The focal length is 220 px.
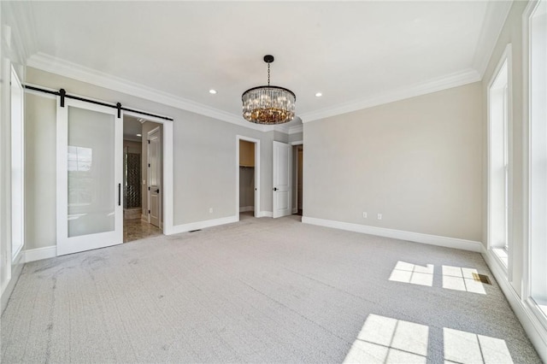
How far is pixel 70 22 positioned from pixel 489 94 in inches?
198

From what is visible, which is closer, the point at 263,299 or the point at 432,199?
the point at 263,299

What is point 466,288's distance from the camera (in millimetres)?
2221

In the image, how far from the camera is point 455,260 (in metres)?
2.98

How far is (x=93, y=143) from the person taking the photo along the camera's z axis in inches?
135

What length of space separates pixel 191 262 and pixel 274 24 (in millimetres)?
2968

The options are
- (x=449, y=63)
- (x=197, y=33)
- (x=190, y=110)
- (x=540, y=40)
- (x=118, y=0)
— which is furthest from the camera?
(x=190, y=110)

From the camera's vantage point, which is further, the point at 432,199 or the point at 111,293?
the point at 432,199

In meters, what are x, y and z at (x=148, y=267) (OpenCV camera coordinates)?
(-1.54, 1.06, 2.70)

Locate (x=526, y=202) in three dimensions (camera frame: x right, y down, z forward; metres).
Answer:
(1.89, 0.16, 1.64)

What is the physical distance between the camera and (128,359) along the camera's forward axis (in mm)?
1324

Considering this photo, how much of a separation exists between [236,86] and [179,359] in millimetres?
3689

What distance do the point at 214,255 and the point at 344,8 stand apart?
3269 millimetres

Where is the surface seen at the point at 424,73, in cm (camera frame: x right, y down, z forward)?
(235, -168, 342)

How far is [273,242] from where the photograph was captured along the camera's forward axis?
12.5 feet

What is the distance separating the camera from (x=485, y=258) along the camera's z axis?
9.73ft

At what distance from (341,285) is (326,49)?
277 centimetres

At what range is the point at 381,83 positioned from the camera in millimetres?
3742

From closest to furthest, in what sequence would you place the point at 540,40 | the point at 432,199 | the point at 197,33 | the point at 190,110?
the point at 540,40 → the point at 197,33 → the point at 432,199 → the point at 190,110

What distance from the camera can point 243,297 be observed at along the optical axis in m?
2.03

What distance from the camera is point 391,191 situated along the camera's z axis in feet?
13.7

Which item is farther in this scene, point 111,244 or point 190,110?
point 190,110

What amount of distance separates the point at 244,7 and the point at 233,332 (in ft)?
9.10
